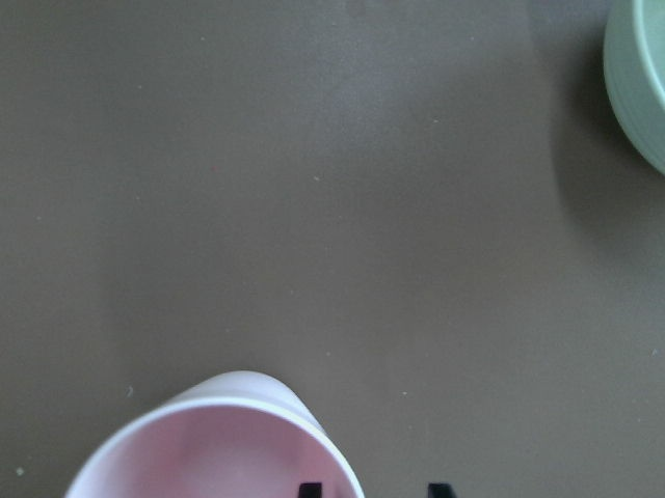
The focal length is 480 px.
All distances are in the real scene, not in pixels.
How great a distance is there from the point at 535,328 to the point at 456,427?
0.179 feet

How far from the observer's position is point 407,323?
0.206 m

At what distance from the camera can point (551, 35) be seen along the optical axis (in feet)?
0.718

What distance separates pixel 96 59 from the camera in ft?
0.695

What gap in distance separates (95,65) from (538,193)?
204mm

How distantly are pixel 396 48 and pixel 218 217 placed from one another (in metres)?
0.110

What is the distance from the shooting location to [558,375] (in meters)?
0.206

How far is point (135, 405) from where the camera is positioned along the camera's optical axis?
0.656 feet

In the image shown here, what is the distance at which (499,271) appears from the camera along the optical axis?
20.9 cm

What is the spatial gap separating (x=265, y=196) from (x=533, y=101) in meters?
0.128

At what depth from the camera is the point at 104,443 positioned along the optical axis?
0.199 metres

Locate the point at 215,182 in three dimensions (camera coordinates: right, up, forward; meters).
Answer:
(-0.051, 0.029, 0.209)

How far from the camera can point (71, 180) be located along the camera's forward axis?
0.679 ft

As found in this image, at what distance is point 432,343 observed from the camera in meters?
0.206

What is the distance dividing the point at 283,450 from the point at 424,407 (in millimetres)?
61

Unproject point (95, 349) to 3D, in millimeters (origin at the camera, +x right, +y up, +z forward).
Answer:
(-100, -43, 202)

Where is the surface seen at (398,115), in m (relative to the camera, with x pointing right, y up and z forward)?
(0.029, 0.059, 0.214)

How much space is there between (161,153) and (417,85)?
117 mm
